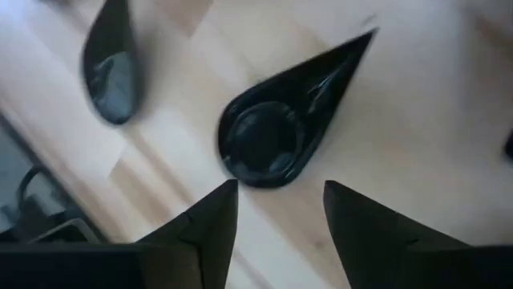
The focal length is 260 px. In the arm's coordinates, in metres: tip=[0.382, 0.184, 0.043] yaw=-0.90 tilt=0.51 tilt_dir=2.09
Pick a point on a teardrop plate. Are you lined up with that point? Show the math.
Teardrop plate: at (276, 132)
Going straight down, the gripper lands at: (301, 171)
Gap right in the image ~ -0.013 m
Gap up in the image ~ 0.019 m
Image right, in the arm's axes = (cos(yaw), sin(yaw)) = (cos(-0.90), sin(-0.90)) = (0.622, -0.783)
Image up, in the arm's axes = (-sin(yaw), cos(yaw)) = (0.783, 0.622)
Move = gap right * image right + gap up * image up = -0.013 * (0.622, -0.783) + 0.019 * (0.783, 0.622) = (0.007, 0.022) m
Goal = tip + move = (0.382, 0.184) + (0.007, 0.022) = (0.389, 0.206) m
Distance to move = sqrt(0.007**2 + 0.022**2) = 0.023 m
Lined up (within 0.02 m)? 0.023 >= 0.02, so no
